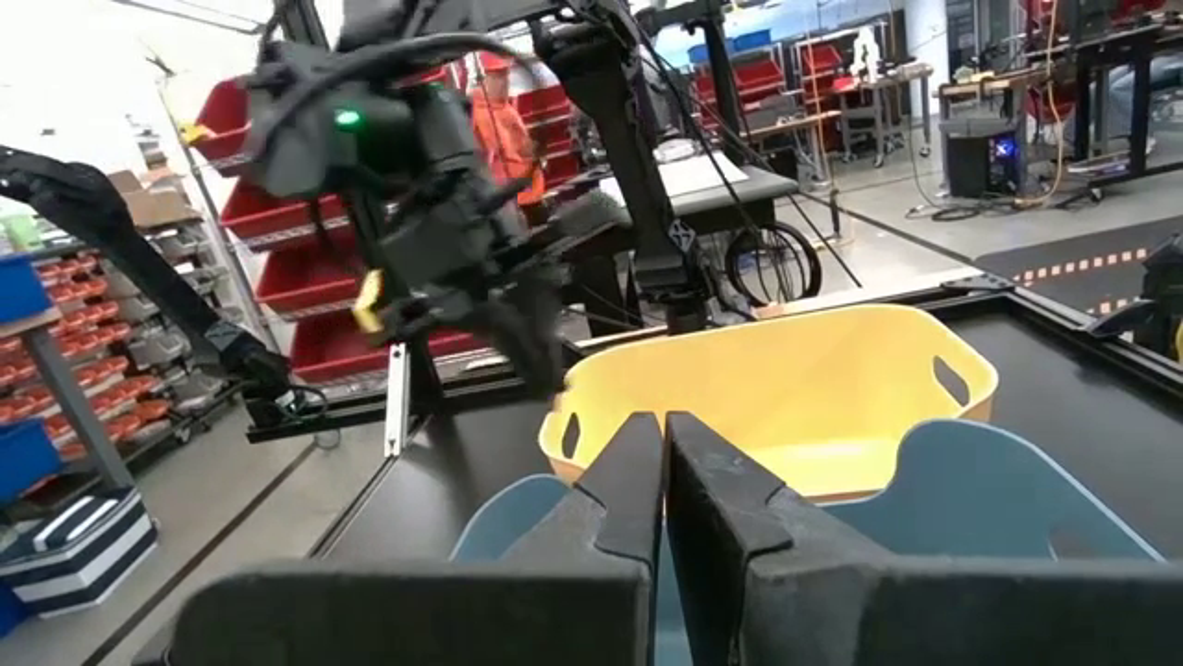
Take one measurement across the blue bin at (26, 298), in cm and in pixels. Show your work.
True size ≈ 27.8 cm
Edge pixels: (25, 256), (25, 317)
Size in pixels = 317 - 256 = 61 px
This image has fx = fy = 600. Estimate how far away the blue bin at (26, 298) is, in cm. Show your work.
Distance from the camera = focal length * true size / size in pixels = 600 * 27.8 / 61 = 273.4 cm
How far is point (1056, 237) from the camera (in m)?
3.31
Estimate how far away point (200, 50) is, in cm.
357.5
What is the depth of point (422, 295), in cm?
35.1
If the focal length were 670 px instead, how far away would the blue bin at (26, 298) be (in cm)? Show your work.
Distance from the camera = focal length * true size / size in pixels = 670 * 27.8 / 61 = 305.3 cm
